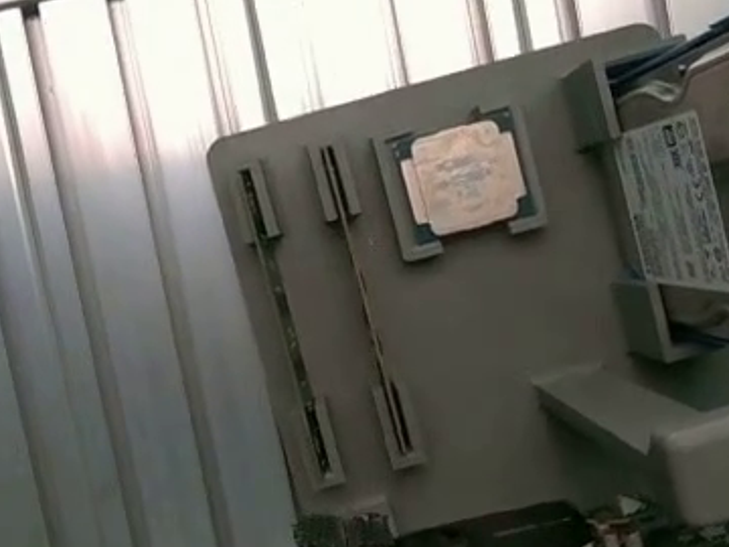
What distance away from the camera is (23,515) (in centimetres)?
36.3

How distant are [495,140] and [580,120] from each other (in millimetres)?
38

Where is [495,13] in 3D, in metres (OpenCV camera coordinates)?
(0.058, -0.118, 0.371)

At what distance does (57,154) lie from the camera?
361 mm

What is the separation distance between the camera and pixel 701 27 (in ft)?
1.231

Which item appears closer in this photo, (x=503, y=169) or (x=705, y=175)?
(x=705, y=175)

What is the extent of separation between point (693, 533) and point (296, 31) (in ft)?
0.873

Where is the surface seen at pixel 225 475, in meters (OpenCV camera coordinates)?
(-0.065, 0.095, 0.368)

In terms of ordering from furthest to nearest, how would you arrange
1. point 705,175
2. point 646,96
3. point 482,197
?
point 482,197 → point 646,96 → point 705,175

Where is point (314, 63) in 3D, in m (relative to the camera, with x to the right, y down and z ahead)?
(-0.023, -0.096, 0.366)

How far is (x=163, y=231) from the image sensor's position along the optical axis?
14.35 inches

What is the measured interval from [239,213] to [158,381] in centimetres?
9.3

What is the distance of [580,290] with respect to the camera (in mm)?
368

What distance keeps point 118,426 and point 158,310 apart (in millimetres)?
58

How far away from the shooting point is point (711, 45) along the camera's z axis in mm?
260

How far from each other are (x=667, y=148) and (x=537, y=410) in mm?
132

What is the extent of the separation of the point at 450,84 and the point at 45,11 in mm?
189

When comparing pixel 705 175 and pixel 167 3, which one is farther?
pixel 167 3

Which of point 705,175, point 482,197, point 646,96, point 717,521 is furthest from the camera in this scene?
point 482,197

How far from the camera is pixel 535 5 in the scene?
0.372 meters

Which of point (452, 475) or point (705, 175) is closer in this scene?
point (705, 175)

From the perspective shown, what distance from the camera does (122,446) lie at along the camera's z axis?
0.365 m

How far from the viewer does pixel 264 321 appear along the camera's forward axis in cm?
36.1
